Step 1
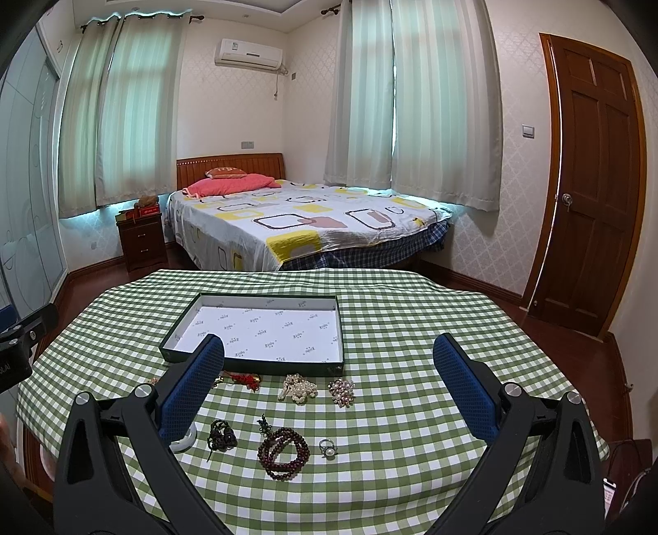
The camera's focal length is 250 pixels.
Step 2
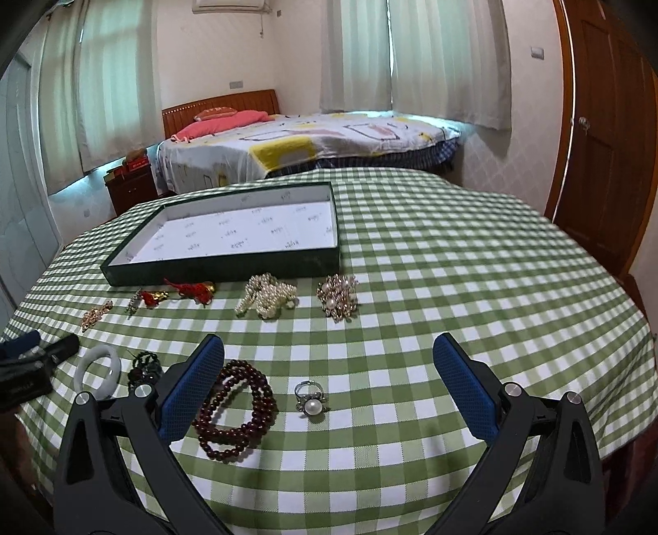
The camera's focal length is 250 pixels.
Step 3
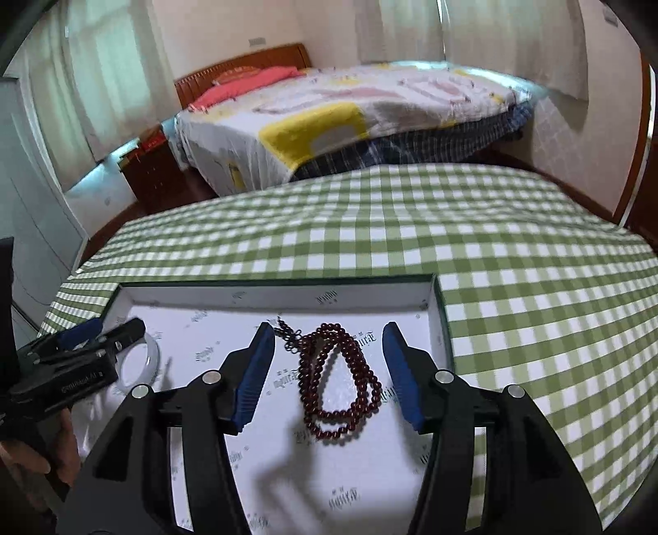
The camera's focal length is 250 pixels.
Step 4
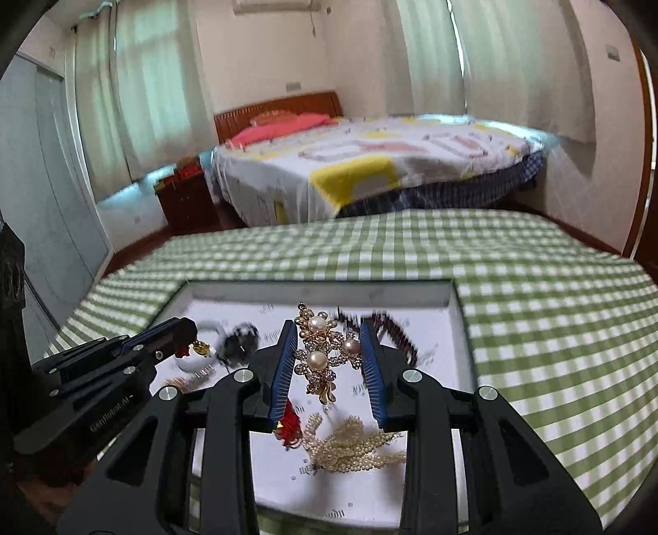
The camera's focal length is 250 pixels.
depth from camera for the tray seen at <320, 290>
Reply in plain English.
It's roughly 26.3 cm from the lens.
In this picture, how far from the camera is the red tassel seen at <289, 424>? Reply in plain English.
The red tassel seen at <289, 424> sits about 15.9 cm away.
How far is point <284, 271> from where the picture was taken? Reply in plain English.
Maybe 34.3 cm.
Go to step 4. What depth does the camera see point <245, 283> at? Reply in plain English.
Point <245, 283> sits about 28.4 cm away.
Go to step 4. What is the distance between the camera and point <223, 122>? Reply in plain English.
The depth is 196.7 cm.
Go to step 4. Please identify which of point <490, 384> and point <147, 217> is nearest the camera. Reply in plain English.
Point <490, 384>, by the look of it.
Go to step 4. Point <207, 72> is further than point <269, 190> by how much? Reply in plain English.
Approximately 96.5 cm.
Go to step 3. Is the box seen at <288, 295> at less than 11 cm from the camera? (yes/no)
no
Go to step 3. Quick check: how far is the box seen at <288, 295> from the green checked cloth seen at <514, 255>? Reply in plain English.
My estimate is 20.5 cm.
